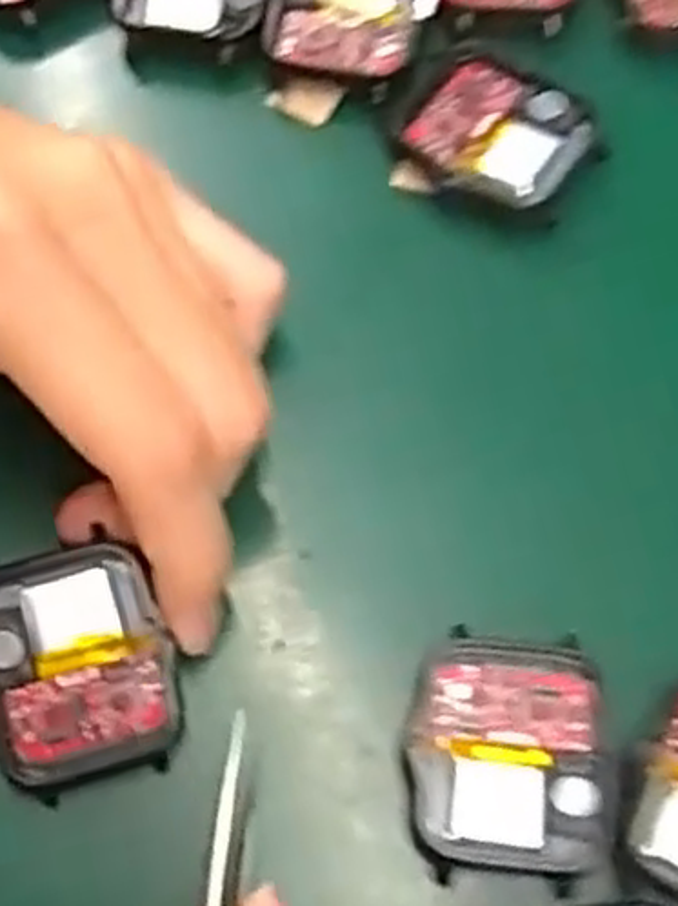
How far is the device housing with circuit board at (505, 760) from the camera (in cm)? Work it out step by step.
Edge pixels: (567, 636), (567, 897)
True size ≈ 5.1 cm
Apparent size = 897 - 636 = 261 px
Focal length ≈ 1250 px
Depth = focal length * true size / apparent size = 1250 * 5.1 / 261 = 24.4 cm
